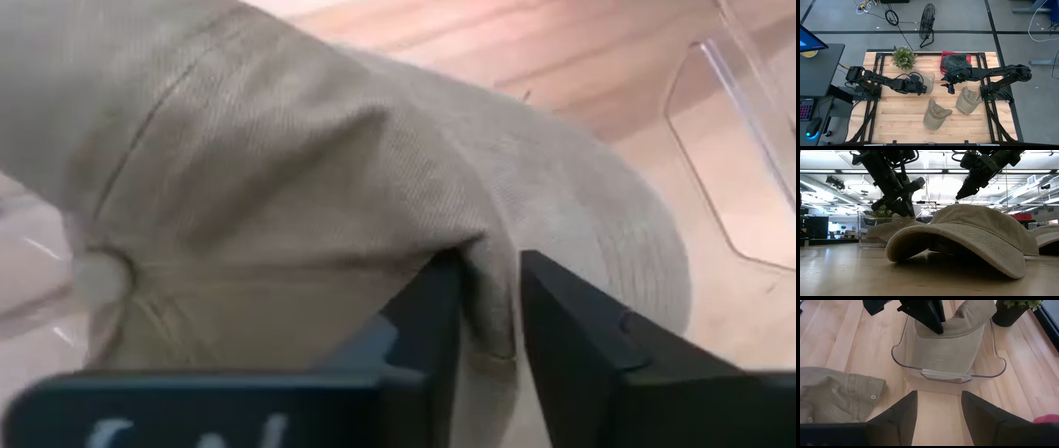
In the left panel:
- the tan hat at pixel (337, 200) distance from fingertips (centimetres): 4
